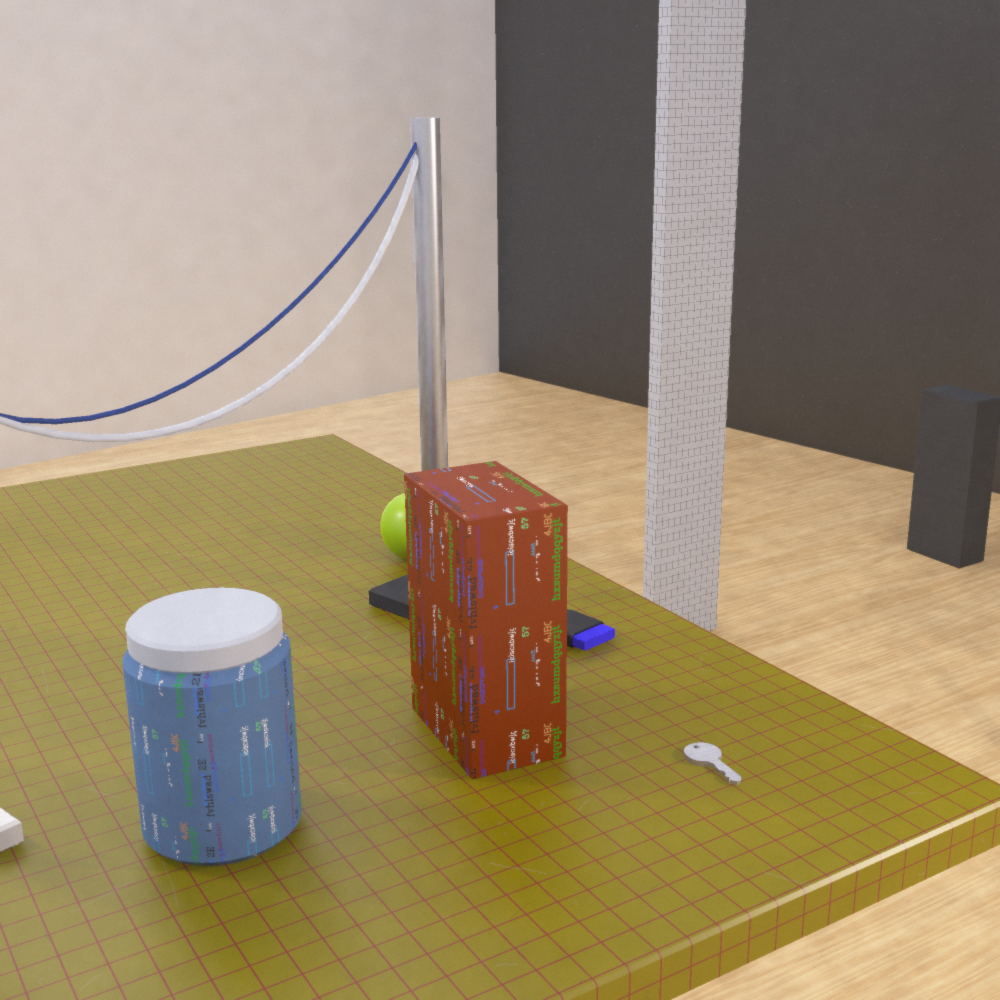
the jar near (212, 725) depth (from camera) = 62.0 cm
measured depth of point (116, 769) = 74.4 cm
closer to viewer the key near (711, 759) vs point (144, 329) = the key near (711, 759)
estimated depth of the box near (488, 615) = 70.1 cm
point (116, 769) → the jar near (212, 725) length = 15.8 cm
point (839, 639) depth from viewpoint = 245.2 cm
